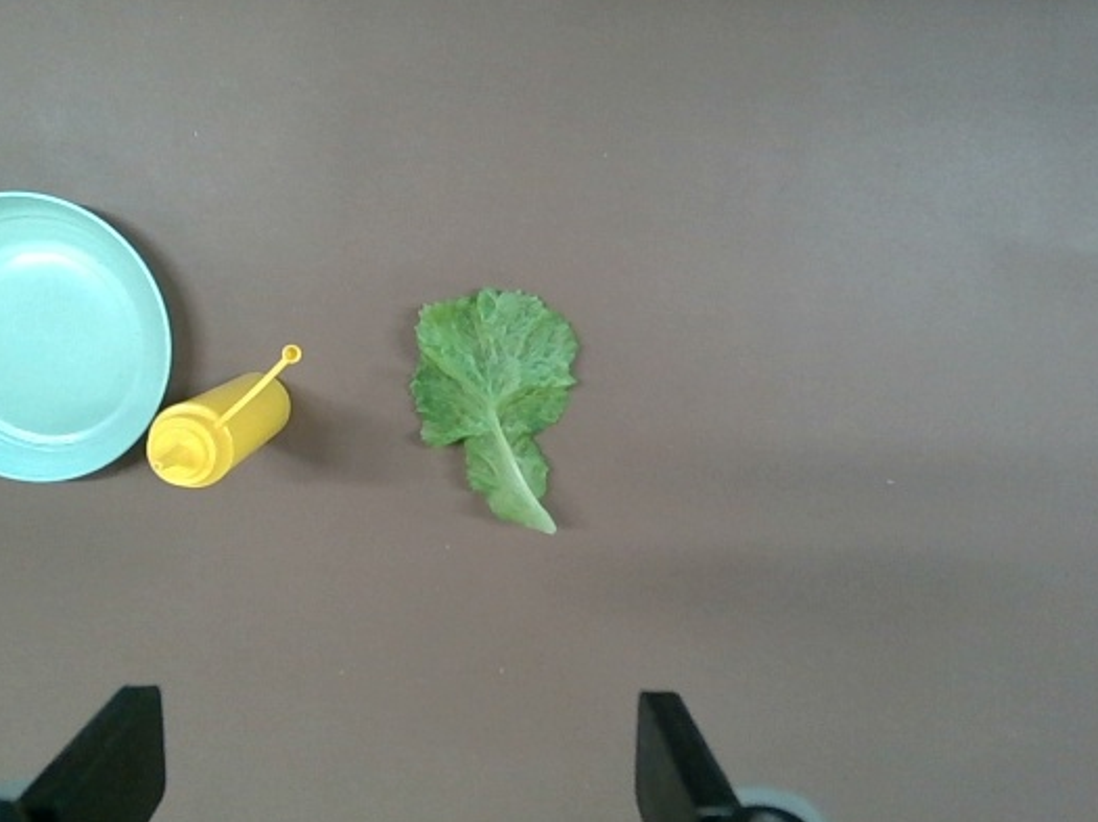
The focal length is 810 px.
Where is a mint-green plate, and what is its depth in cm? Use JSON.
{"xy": [26, 316], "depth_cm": 56.5}
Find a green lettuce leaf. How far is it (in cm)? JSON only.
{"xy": [494, 379], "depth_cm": 55.1}
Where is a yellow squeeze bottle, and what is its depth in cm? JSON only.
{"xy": [212, 431], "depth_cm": 43.2}
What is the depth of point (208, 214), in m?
0.554
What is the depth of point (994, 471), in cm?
57.1
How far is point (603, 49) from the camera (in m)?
0.529
